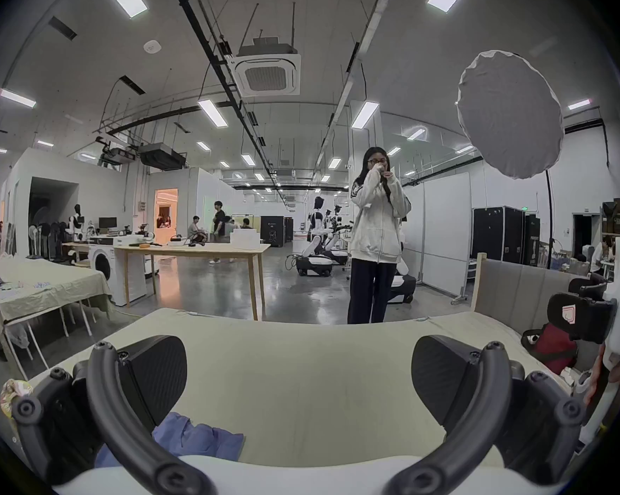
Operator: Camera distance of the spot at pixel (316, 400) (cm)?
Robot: The spot at pixel (316, 400) is at a depth of 49.3 cm.
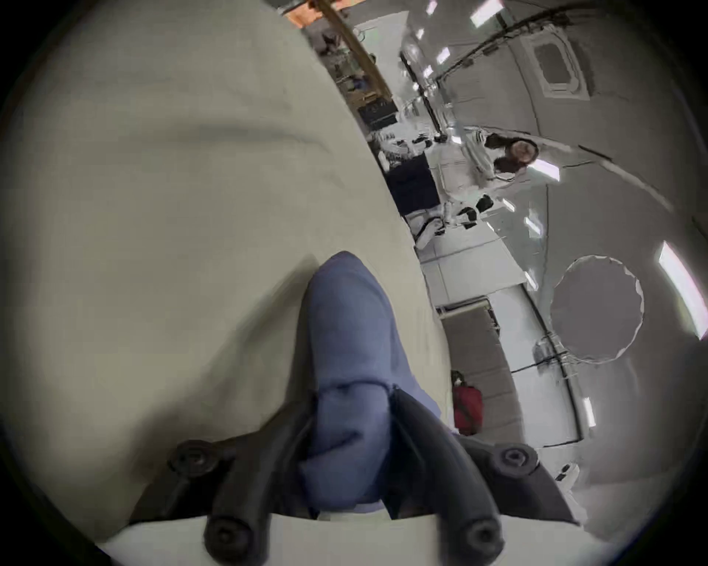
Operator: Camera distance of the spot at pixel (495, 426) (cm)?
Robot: The spot at pixel (495, 426) is at a depth of 71.2 cm.
